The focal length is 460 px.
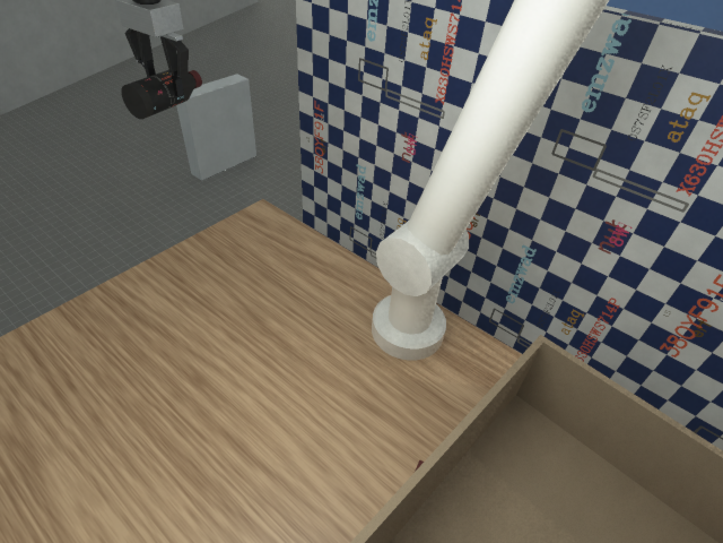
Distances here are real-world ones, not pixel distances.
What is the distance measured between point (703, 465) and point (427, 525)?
0.979 ft

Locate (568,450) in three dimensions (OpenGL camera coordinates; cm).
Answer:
(26.4, -22.8, -59.0)

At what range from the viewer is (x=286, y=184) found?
2.225 m

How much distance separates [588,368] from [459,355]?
19.4 cm

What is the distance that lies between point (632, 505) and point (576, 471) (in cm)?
6.6

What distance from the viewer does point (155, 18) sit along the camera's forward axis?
2.289 feet

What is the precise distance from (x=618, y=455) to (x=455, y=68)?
559mm

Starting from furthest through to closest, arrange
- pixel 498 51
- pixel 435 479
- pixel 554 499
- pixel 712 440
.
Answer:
1. pixel 712 440
2. pixel 554 499
3. pixel 435 479
4. pixel 498 51

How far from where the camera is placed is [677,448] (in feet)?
1.646

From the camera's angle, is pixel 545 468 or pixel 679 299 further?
pixel 679 299

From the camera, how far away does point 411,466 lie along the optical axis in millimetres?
567

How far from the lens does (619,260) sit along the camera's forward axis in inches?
25.97

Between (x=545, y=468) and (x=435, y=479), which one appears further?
(x=545, y=468)

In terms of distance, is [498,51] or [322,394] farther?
[322,394]

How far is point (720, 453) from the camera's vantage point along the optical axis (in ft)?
1.551

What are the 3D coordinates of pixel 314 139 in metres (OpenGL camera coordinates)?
(-0.096, 0.270, -0.952)

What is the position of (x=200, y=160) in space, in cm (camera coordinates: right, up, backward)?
(-74.3, 51.4, -214.1)

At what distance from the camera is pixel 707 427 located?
700mm

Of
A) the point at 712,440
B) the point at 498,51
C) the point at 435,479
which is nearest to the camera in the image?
the point at 498,51

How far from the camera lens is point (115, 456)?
0.554 m

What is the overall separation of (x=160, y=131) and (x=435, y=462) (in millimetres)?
2572

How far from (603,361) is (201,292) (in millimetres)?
670

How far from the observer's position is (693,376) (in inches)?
26.56
